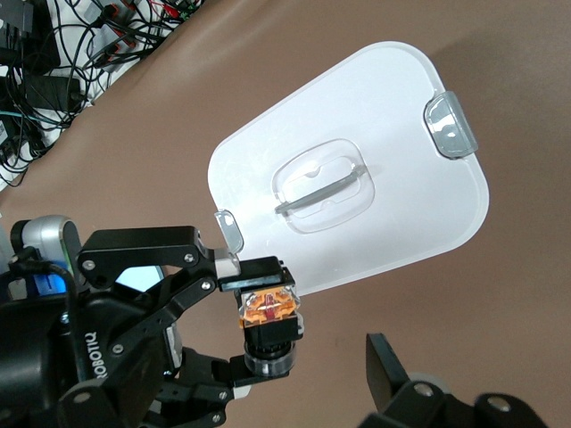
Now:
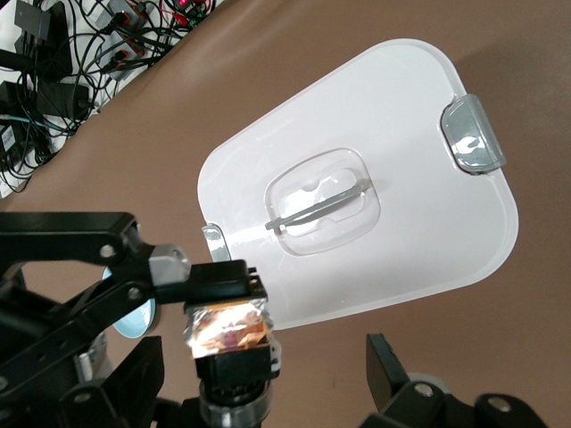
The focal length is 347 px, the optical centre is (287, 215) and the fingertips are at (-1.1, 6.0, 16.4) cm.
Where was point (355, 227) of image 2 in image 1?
[353, 207]
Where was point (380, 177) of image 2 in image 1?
[374, 163]
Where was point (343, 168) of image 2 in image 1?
[340, 156]
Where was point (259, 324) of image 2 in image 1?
[289, 302]
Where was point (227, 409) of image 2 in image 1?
[265, 361]
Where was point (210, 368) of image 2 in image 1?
[254, 334]
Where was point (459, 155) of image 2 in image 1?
[440, 143]
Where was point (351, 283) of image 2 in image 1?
[350, 255]
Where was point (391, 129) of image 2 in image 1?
[381, 122]
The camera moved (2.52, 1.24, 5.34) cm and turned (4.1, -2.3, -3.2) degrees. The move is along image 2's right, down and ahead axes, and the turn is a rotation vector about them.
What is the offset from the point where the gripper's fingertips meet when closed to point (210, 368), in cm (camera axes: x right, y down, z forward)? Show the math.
Same point in image 1: (254, 334)
Lens distortion: small
With the camera's turn undone = (254, 334) rotated by (-4.1, 2.3, 3.2) degrees = (260, 360)
Shift in x = 260 - 210 = 50 px
Pixels from centre = 260 - 287 = -27 px
Depth = (focal length * move right - pixels from centre * move ahead) / shift = (347 * 2.52 - (-27) * 5.34) / 50 = (874.44 - (-144.18)) / 50 = 1018.62 / 50 = 20.4 cm
Right of the camera = (x - centre x) * depth / focal length = (210 - 287) * 20.4 / 347 = -4.5 cm
Down from the camera = (y - centre y) * depth / focal length = (368 - 215) * 20.4 / 347 = 9.0 cm
Offset = (right, down, depth) - fingertips = (-4.5, 9.0, 20.4) - (-1.1, 6.0, 16.4) = (-3.4, 3.0, 4.0) cm
Between the fingers? no
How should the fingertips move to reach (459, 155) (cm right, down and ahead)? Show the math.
Same point in image 1: (440, 143)
Lens distortion: small
With the camera's turn undone = (440, 143) rotated by (-4.1, 2.3, 3.2) degrees = (458, 177)
Shift in y = 177 - 155 = 22 px
Pixels from centre = 177 - 215 = -38 px
Depth = (focal length * move down - pixels from centre * move ahead) / shift = (347 * 1.24 - (-38) * 5.34) / 22 = (430.28 - (-202.92)) / 22 = 633.2 / 22 = 28.8 cm
Right of the camera = (x - centre x) * depth / focal length = (459 - 287) * 28.8 / 347 = 14.3 cm
Down from the camera = (y - centre y) * depth / focal length = (155 - 215) * 28.8 / 347 = -5.0 cm
Offset = (right, down, depth) - fingertips = (14.3, -5.0, 28.8) - (-1.1, 6.0, 16.4) = (15.4, -11.0, 12.4) cm
Between the fingers? no
